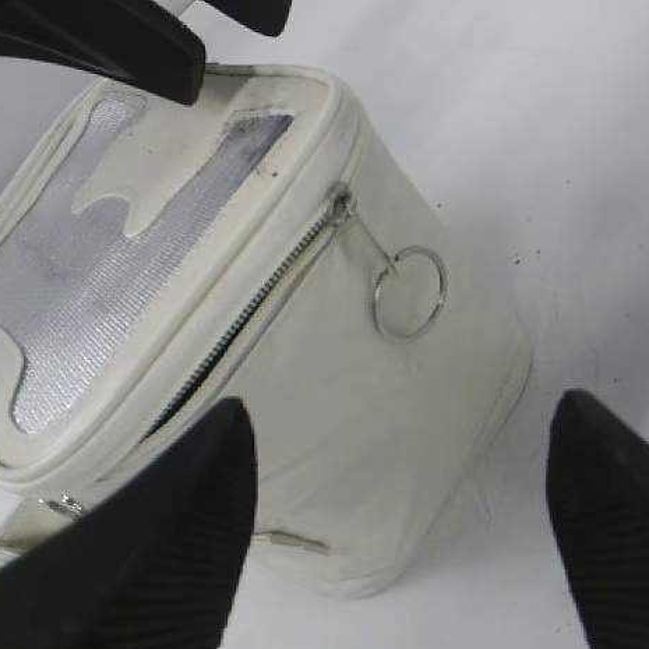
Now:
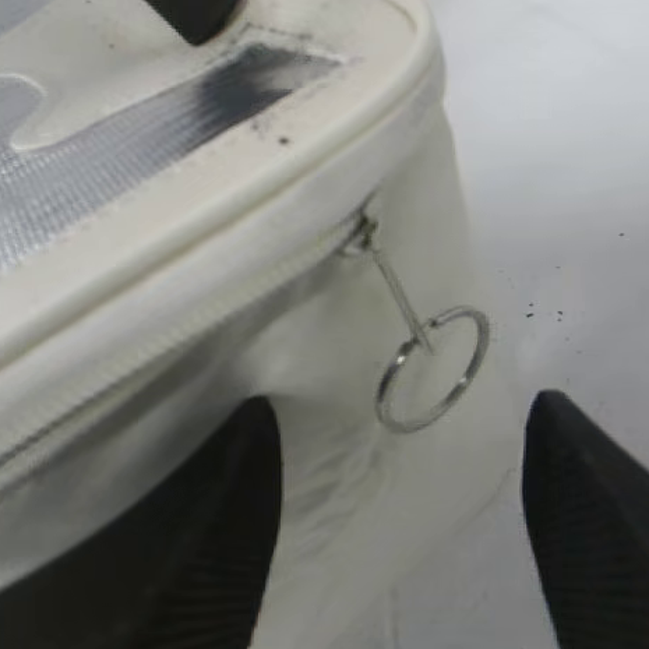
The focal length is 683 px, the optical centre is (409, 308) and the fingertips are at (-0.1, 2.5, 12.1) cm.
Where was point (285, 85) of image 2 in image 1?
[266, 142]
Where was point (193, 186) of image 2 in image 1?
[236, 215]
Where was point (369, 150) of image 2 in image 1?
[320, 160]
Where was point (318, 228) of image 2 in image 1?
[305, 212]
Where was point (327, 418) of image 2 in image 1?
[353, 341]
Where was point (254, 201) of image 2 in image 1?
[268, 210]
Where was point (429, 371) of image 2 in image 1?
[420, 299]
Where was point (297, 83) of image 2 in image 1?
[272, 138]
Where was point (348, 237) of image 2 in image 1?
[330, 213]
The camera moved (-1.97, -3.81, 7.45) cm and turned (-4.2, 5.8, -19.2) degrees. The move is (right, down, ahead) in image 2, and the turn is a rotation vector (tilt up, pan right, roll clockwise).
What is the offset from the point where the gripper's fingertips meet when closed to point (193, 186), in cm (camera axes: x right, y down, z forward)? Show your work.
Match in image 1: (236, 215)
Lens distortion: small
Without the rotation = (236, 215) rotated by (4.2, -5.8, 19.2) degrees = (209, 95)
Parallax in y = 95 - 186 = -91 px
Pixels from centre = 95 - 308 = -213 px
Depth = (focal length * move down - pixels from centre * move ahead) / parallax = (683 * (-3.81) - (-213) * 7.45) / (-91) = (-2602.23 - (-1586.85)) / (-91) = -1015.38 / (-91) = 11.2 cm
Right of the camera = (x - centre x) * depth / focal length = (193 - 409) * 11.2 / 683 = -3.5 cm
Down from the camera = (y - centre y) * depth / focal length = (186 - 308) * 11.2 / 683 = -2.0 cm
From the fingertips = (right, down, depth) - fingertips = (-3.5, -2.0, 11.2) - (-0.1, 2.5, 12.1) = (-3.4, -4.5, -0.9) cm
Between the fingers? no
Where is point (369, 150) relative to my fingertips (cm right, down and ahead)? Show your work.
Match in image 1: (320, 160)
Lens distortion: small
Without the rotation = (320, 160) rotated by (4.2, -5.8, 19.2) degrees = (312, 71)
Parallax in y = 71 - 150 = -79 px
Pixels from centre = 71 - 308 = -237 px
Depth = (focal length * move down - pixels from centre * move ahead) / parallax = (683 * (-3.81) - (-237) * 7.45) / (-79) = (-2602.23 - (-1765.65)) / (-79) = -836.58 / (-79) = 10.6 cm
Right of the camera = (x - centre x) * depth / focal length = (369 - 409) * 10.6 / 683 = -0.6 cm
Down from the camera = (y - centre y) * depth / focal length = (150 - 308) * 10.6 / 683 = -2.5 cm
From the fingertips = (right, down, depth) - fingertips = (-0.6, -2.5, 10.6) - (-0.1, 2.5, 12.1) = (-0.5, -5.0, -1.5) cm
Between the fingers? no
